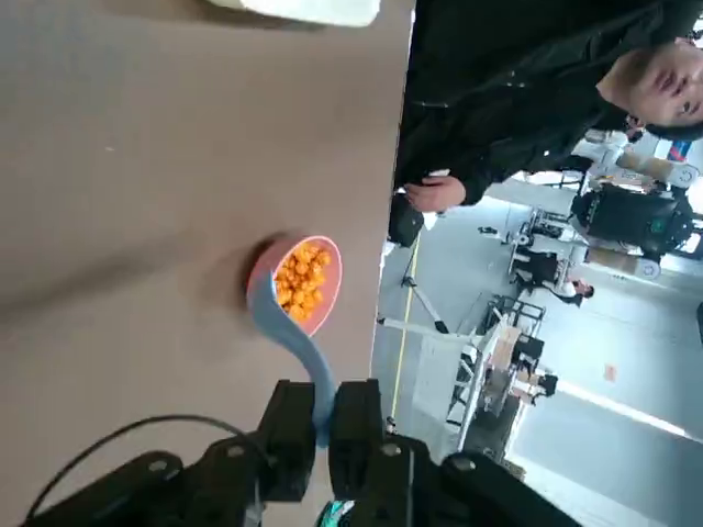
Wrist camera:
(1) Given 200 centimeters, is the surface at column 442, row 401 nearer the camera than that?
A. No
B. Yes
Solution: A
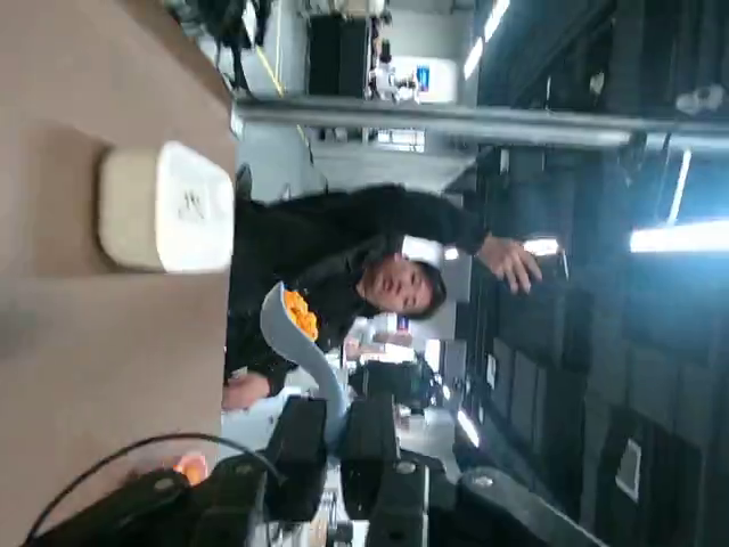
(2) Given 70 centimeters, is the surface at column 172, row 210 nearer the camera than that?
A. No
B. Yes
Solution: B
